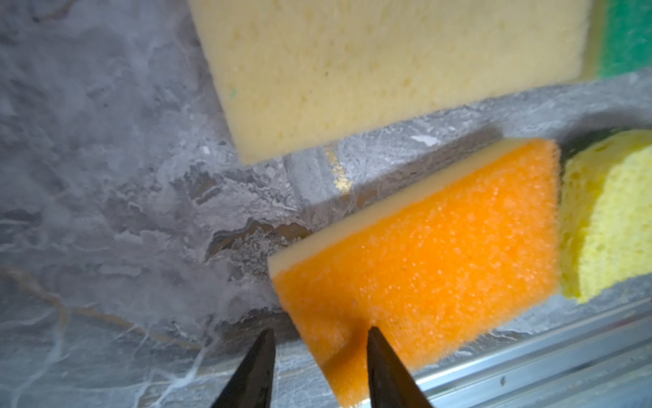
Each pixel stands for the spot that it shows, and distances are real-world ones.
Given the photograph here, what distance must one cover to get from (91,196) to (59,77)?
1.32 inches

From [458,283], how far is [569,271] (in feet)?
0.204

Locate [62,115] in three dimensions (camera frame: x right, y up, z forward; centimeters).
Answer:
(-7.8, 2.7, 6.9)

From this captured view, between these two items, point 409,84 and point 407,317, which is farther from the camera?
point 407,317

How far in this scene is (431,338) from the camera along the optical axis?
0.326ft

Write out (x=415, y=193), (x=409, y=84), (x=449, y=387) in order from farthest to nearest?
1. (x=449, y=387)
2. (x=415, y=193)
3. (x=409, y=84)

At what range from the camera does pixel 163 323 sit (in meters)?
0.094

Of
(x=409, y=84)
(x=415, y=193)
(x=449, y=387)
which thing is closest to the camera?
(x=409, y=84)

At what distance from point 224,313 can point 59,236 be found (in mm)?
62

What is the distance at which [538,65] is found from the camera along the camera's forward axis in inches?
2.83

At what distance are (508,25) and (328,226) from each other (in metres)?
0.082

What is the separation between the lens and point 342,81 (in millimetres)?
63

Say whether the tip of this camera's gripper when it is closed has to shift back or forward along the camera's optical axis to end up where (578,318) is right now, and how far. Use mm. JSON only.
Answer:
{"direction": "forward", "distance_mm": 53}

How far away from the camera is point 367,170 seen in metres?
0.092

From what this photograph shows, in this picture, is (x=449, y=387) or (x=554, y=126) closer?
(x=554, y=126)

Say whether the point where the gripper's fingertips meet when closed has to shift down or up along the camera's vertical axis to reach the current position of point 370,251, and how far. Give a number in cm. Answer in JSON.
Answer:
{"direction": "up", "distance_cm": 3.6}

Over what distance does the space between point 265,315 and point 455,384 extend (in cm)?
13.2

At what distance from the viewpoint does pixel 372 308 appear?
0.296 feet

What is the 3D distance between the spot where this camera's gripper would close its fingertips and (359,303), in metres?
0.023

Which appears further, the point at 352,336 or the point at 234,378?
the point at 352,336

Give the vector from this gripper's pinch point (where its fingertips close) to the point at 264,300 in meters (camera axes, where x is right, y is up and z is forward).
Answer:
(-0.025, 0.013, 0.005)

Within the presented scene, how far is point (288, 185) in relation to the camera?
0.088 meters

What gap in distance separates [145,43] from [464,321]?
0.498 feet

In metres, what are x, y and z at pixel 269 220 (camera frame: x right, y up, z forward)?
(-0.020, -0.004, 0.090)

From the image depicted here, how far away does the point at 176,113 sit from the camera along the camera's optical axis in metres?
0.074

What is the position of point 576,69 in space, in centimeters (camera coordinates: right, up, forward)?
(8.4, 4.3, 7.5)

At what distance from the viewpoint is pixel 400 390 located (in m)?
0.062
